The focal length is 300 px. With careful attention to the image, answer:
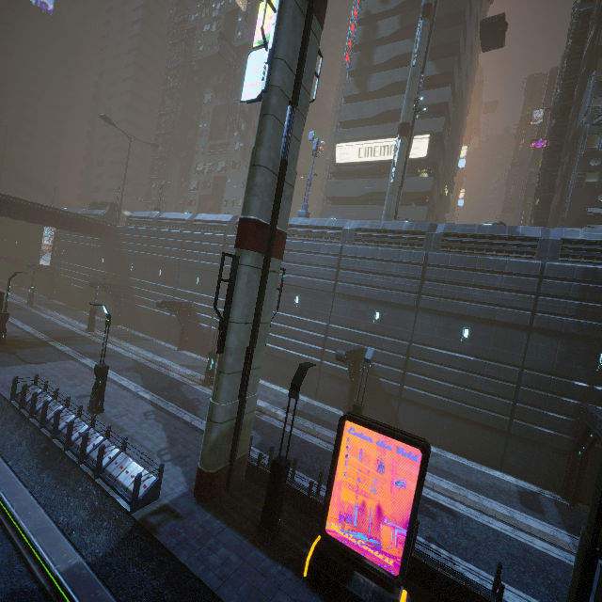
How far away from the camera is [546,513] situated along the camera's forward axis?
13828 millimetres

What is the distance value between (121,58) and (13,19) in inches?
1124

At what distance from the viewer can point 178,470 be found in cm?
1223

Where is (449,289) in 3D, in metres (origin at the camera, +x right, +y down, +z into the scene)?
(9.16, -0.73, 18.61)

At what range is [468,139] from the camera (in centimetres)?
6362

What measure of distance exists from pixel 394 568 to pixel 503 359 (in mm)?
13531

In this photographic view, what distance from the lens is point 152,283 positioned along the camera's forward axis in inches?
1319

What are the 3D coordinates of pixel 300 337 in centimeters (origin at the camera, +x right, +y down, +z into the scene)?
(-4, 285, 2370)

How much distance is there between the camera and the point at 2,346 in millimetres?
22469

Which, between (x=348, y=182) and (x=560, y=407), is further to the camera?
(x=348, y=182)

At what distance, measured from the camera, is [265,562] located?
29.1 feet

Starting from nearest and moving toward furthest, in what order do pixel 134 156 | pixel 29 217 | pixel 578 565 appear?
pixel 578 565 < pixel 29 217 < pixel 134 156

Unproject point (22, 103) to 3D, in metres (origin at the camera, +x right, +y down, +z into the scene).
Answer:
(-67.47, -47.67, 72.81)

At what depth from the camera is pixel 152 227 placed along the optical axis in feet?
114

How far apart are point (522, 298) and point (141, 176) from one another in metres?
77.1

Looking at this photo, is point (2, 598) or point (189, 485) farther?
point (189, 485)

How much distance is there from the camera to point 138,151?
6769cm

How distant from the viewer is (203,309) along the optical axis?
2928 centimetres

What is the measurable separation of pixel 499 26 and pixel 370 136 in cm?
1338

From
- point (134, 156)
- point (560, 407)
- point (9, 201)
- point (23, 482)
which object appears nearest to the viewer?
point (23, 482)

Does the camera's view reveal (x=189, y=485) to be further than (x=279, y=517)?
Yes

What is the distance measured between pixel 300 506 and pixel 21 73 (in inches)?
4301

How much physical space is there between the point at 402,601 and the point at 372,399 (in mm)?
13551
